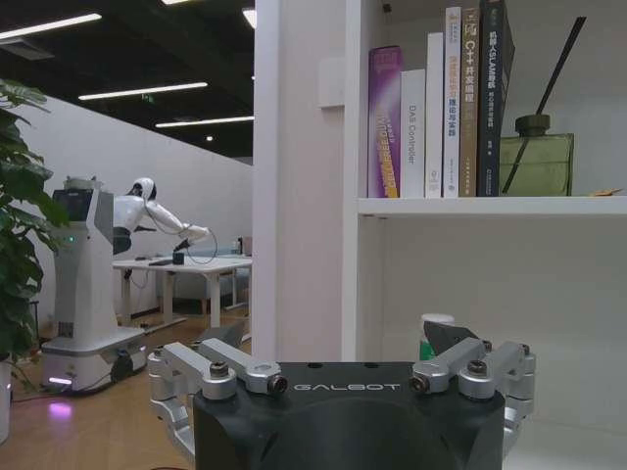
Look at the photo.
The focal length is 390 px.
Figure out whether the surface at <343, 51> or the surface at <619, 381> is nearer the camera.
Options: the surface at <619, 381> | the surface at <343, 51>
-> the surface at <619, 381>
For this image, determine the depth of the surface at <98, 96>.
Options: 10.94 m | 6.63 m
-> 6.63 m
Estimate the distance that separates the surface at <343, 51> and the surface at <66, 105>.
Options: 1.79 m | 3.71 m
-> 3.71 m
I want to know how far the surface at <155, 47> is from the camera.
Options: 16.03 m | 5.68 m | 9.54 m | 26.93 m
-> 5.68 m
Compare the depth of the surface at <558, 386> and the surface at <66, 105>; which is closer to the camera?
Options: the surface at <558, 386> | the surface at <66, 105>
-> the surface at <558, 386>
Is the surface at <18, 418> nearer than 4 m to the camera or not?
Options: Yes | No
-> Yes
